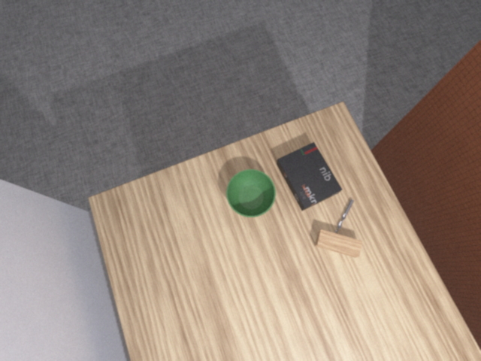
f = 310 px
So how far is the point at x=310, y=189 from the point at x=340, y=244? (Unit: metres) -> 0.121 m
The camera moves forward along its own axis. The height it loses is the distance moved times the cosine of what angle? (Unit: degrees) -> 16°
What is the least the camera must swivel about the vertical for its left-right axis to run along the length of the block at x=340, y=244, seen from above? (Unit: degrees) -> 16°
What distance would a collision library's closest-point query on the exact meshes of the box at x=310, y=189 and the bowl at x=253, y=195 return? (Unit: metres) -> 0.034 m
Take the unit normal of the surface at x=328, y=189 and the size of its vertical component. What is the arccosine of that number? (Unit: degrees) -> 0°
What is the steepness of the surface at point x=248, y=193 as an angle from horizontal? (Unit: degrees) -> 0°
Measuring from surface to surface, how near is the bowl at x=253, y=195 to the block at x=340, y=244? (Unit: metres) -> 0.106 m
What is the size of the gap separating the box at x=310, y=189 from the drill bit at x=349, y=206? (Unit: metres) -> 0.027 m
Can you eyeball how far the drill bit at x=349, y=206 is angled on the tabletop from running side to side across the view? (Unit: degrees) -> 60°
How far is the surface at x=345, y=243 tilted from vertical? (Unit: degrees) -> 90°
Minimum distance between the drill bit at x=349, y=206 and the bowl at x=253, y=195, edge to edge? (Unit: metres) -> 0.140 m
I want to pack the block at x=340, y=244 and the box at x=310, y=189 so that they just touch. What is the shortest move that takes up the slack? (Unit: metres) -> 0.051 m
